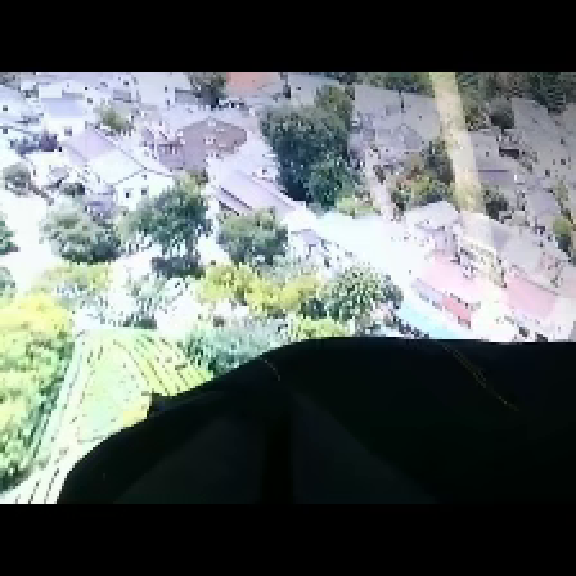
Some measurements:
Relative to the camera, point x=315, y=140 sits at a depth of 17.6 inches.
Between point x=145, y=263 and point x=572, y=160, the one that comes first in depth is point x=145, y=263.
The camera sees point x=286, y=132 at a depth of 17.4 inches.
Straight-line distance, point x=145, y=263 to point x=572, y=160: 15.0 inches.
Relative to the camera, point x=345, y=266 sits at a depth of 16.1 inches.
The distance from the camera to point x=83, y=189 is 14.8 inches.
